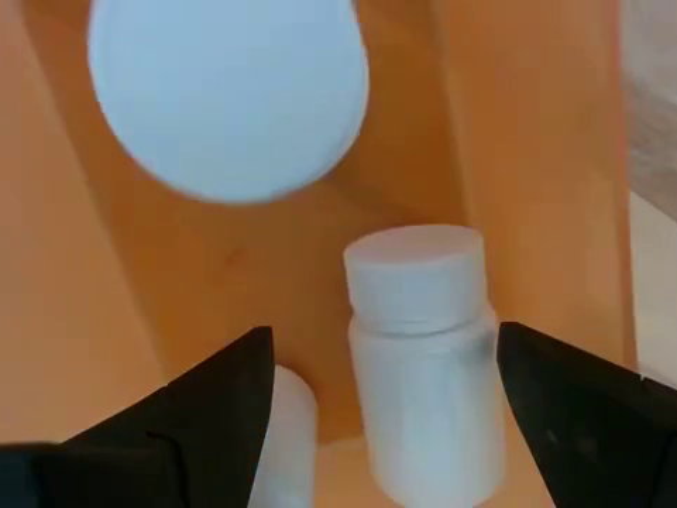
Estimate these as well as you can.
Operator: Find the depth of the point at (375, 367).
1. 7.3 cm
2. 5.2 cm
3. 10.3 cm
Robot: 3
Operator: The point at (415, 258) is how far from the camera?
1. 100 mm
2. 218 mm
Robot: 1
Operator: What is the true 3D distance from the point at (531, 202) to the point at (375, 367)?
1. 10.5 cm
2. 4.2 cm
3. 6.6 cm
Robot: 3
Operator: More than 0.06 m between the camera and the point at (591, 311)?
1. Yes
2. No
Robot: 1
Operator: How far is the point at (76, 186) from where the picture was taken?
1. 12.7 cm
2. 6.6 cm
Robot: 1
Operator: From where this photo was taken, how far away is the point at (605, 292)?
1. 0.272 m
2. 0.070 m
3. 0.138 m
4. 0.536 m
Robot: 3
